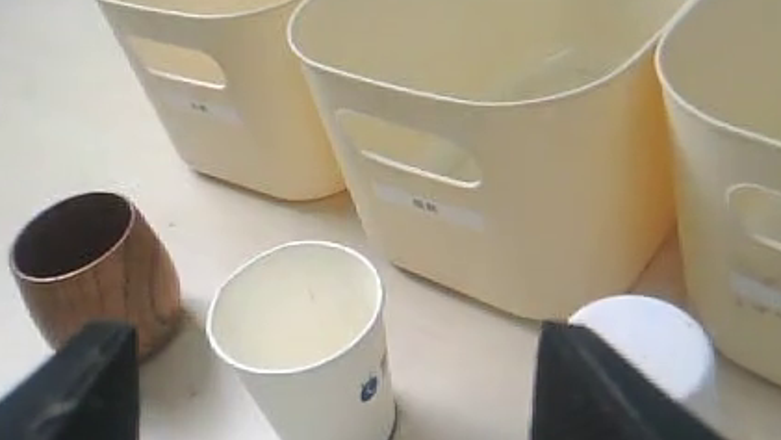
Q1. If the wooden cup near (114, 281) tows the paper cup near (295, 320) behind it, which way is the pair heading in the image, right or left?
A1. left

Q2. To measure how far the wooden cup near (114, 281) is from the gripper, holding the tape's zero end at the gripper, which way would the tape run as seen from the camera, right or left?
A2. left

